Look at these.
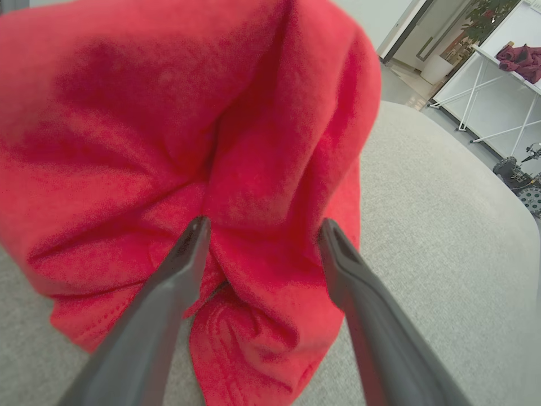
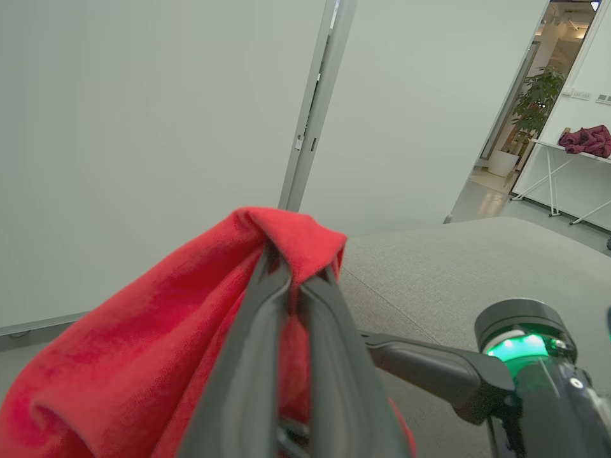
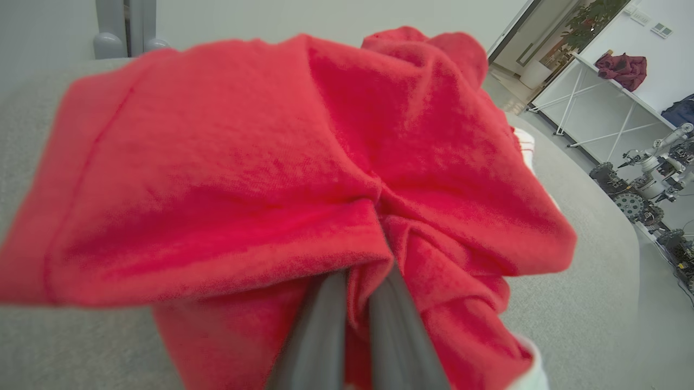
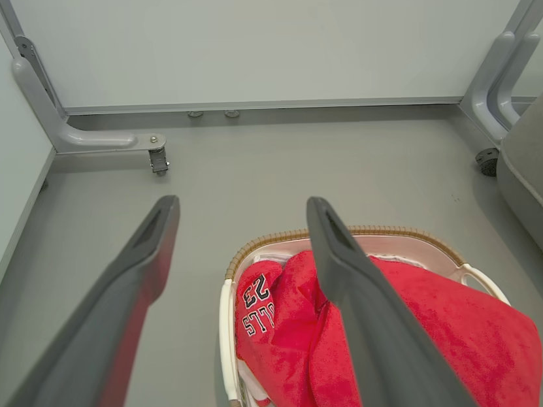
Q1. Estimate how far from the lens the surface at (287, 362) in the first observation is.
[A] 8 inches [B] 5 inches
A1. [B]

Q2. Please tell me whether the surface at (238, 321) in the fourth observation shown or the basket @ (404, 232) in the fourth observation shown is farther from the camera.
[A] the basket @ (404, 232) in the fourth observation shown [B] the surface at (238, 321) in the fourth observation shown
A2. [A]

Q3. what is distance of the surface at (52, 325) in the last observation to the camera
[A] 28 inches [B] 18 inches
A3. [B]

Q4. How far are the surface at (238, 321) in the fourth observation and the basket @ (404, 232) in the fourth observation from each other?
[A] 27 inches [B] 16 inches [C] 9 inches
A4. [C]

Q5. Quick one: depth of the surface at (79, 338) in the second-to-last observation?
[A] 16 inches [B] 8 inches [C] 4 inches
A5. [C]

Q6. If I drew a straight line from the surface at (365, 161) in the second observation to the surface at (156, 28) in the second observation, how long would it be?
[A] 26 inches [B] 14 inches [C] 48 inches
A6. [A]

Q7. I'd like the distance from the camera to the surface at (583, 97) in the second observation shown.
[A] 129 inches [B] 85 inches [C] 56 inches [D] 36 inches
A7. [A]

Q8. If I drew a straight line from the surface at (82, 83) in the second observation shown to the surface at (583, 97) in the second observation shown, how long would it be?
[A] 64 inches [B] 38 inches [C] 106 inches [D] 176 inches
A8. [D]

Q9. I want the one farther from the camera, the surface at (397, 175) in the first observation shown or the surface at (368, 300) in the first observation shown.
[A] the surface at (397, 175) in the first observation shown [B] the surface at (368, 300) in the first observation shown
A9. [A]

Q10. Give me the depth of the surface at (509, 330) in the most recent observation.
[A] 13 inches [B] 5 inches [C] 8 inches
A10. [A]

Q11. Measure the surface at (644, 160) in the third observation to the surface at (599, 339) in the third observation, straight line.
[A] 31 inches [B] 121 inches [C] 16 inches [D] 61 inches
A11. [B]

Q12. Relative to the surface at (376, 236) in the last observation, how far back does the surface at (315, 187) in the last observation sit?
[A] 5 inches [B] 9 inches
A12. [B]

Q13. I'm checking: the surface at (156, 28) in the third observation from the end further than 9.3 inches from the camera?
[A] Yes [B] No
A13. [A]

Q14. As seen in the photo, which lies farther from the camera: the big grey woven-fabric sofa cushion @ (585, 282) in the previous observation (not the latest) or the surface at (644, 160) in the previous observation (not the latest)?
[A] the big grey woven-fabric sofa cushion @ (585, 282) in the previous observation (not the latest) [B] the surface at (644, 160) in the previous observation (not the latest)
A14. [B]

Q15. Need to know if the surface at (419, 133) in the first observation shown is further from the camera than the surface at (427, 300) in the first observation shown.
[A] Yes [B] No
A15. [A]

